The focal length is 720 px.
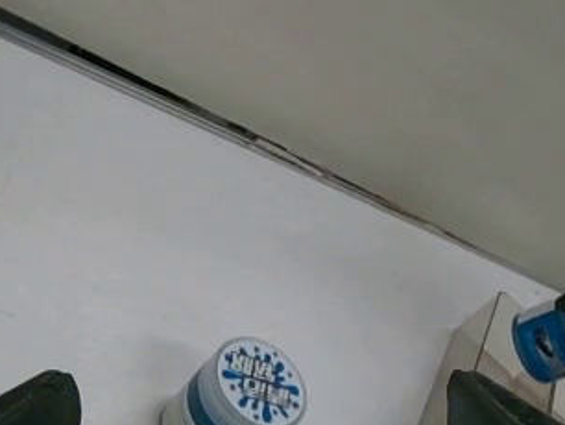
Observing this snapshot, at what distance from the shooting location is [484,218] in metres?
0.858

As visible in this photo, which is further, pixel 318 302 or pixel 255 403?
pixel 318 302

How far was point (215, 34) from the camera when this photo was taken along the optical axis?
0.669 m

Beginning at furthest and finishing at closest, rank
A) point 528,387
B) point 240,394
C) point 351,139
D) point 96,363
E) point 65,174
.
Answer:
point 351,139
point 528,387
point 65,174
point 96,363
point 240,394

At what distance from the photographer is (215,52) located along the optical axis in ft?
2.236

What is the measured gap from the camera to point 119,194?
0.559 meters

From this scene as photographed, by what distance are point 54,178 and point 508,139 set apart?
1.571ft

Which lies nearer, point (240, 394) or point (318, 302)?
point (240, 394)

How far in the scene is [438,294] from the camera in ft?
2.400

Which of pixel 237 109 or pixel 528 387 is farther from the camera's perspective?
pixel 237 109

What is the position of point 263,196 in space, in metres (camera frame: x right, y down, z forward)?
(-0.018, -0.013, 0.668)

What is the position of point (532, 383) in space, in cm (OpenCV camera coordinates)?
(23.0, 15.6, 64.7)

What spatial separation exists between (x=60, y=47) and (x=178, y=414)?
0.380 meters

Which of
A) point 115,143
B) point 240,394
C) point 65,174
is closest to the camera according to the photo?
point 240,394

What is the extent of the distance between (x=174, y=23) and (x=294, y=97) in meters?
0.134

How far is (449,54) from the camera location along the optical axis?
0.704m

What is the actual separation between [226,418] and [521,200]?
0.563m

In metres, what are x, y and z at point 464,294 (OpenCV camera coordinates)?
(0.193, 0.088, 0.762)

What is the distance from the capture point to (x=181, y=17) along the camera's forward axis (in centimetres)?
65.5

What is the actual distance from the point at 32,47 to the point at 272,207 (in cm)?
24.7

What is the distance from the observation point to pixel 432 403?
0.588m

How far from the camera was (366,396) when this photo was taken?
0.562 m

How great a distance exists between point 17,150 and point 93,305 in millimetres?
138
